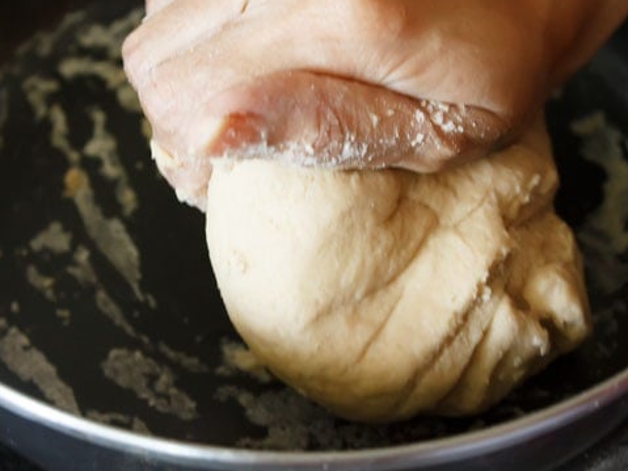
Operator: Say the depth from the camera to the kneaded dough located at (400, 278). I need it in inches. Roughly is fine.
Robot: Depth: 17 inches.
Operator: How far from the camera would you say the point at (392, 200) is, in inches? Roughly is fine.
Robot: That's 17 inches.
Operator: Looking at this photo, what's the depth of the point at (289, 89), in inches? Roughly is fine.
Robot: About 15 inches.
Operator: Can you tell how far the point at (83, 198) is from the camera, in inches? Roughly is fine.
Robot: I'd estimate 21 inches.
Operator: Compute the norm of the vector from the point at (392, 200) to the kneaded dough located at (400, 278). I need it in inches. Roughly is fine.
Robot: The distance is about 1 inch.
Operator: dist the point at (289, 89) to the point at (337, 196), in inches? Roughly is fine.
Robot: About 2 inches apart.
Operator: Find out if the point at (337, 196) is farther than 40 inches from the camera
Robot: nope
